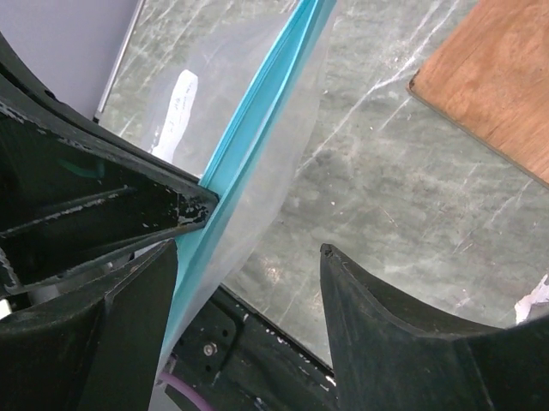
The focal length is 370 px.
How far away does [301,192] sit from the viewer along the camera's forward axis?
331mm

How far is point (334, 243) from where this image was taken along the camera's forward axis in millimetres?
311

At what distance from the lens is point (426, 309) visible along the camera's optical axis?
8.4cm

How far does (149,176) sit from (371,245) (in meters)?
0.202

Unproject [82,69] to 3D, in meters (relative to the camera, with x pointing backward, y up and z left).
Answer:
(-0.507, 0.191, 0.269)

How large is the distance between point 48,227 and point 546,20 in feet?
1.012

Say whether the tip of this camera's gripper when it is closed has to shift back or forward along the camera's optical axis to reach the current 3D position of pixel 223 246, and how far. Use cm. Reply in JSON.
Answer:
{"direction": "forward", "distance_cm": 3.3}

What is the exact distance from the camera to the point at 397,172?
29.1cm

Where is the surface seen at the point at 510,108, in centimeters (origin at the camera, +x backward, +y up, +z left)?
(-24.7, 6.4, -15.4)

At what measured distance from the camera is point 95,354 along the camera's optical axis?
0.076 m

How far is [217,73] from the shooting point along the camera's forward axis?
0.387 m

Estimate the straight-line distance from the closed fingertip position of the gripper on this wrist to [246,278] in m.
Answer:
0.208

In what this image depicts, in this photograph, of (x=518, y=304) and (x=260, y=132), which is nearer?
(x=260, y=132)

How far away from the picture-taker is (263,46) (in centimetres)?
36.5

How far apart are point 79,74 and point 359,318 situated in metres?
0.554

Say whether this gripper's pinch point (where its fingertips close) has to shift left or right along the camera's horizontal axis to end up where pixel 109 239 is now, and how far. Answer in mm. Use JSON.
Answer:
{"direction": "left", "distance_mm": 55}

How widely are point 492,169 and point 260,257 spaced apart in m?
0.198

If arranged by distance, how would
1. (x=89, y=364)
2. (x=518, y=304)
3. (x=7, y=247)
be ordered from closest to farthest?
(x=89, y=364)
(x=7, y=247)
(x=518, y=304)

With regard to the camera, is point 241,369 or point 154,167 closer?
point 154,167

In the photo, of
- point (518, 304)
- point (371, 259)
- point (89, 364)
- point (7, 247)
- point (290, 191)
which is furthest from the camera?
point (290, 191)

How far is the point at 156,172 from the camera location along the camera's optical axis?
14.3 cm

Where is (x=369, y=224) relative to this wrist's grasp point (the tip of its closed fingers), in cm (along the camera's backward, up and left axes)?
(-14.9, 0.3, -8.6)

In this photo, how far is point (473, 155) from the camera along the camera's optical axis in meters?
0.266

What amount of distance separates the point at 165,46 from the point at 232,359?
1.187ft

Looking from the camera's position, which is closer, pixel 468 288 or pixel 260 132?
pixel 260 132

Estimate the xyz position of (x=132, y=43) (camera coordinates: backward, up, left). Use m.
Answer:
(-0.477, 0.213, 0.186)

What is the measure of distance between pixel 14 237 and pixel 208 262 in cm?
7.8
